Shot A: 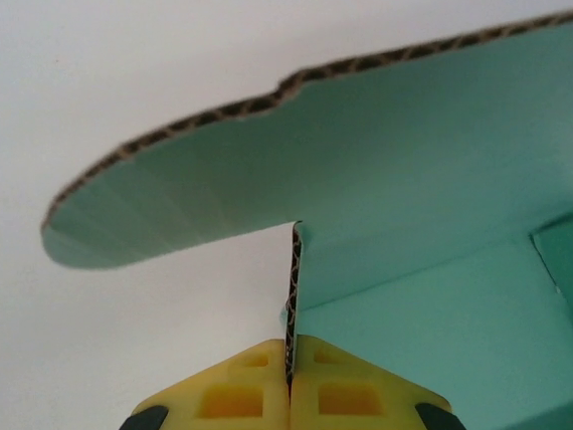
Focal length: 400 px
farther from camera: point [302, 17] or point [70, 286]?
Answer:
point [302, 17]
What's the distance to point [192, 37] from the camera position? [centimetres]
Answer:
28.1
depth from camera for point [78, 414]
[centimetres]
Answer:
20.1
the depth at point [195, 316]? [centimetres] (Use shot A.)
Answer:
21.5
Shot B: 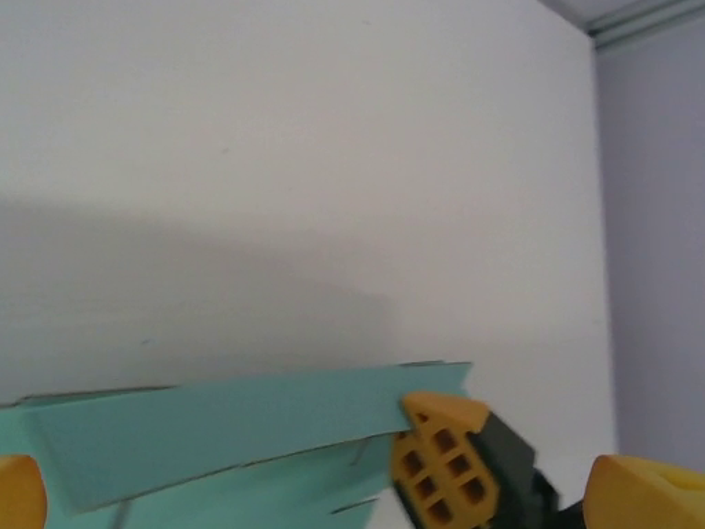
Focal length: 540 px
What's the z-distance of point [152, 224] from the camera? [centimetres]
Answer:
26.7
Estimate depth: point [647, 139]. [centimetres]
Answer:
64.9
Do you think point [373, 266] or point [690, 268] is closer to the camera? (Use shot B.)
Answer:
point [373, 266]
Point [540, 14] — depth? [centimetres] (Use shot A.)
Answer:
27.9
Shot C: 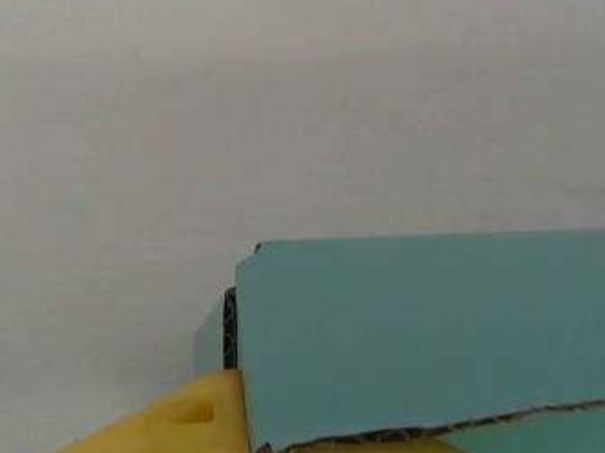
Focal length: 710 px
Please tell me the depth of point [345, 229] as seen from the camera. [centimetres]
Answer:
21.0
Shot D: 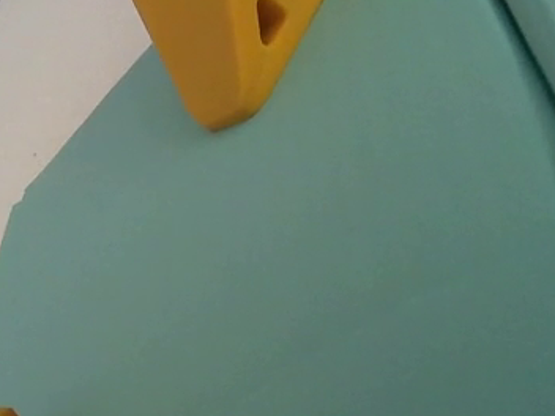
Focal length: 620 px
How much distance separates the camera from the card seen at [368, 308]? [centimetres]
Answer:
6.4
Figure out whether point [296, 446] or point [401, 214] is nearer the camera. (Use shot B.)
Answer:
point [296, 446]
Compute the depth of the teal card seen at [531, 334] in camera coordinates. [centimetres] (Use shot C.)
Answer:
9.0
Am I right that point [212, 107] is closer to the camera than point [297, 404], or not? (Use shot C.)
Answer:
No
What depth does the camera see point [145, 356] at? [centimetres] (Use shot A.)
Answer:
20.9
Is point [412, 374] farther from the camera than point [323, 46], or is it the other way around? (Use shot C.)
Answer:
point [323, 46]
